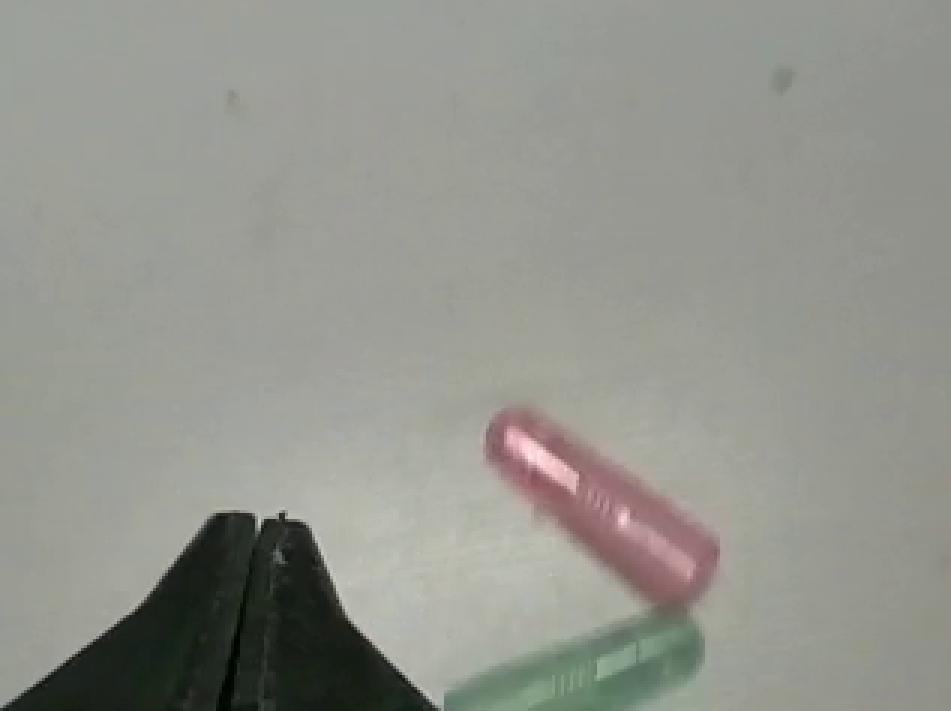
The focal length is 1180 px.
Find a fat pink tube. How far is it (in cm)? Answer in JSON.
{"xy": [640, 535], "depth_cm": 38.0}
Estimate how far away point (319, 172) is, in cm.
44.9
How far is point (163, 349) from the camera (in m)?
0.44
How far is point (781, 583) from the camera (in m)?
0.38
